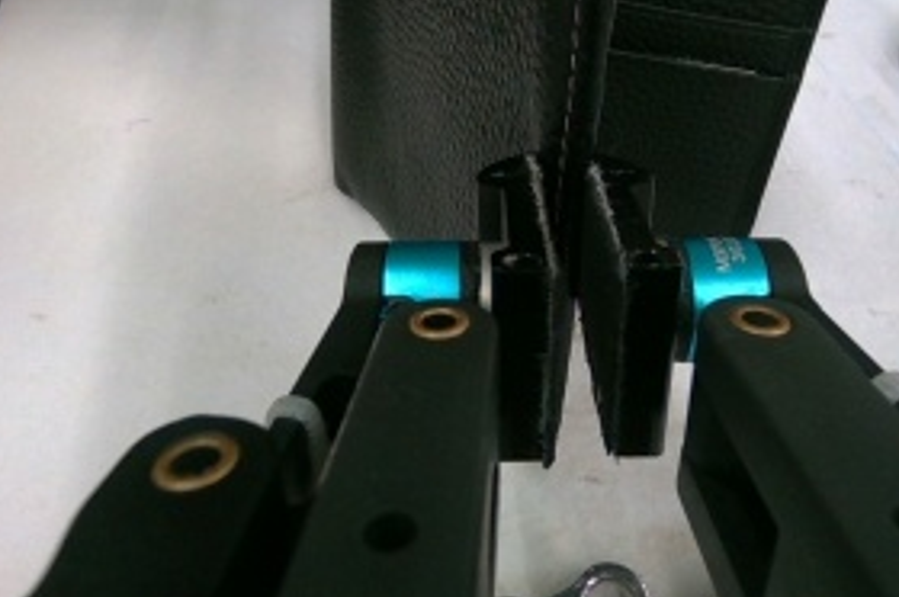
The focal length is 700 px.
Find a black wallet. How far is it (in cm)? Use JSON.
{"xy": [576, 14], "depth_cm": 10.4}
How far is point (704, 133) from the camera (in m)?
0.16
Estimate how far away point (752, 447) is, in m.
0.07
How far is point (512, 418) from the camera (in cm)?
9.3
